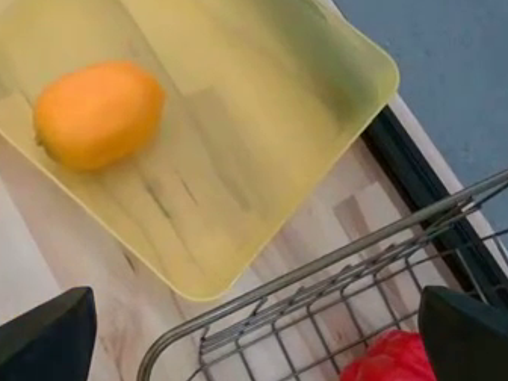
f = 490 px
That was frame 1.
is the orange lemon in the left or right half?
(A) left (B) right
A

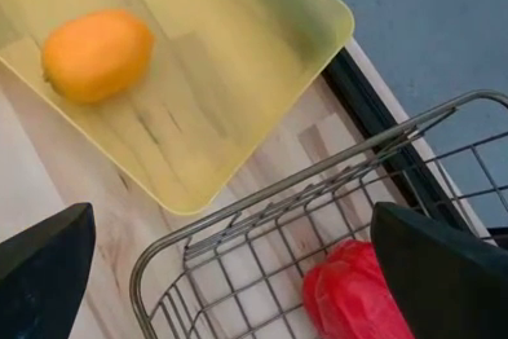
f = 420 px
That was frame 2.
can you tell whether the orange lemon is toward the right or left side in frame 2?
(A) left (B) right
A

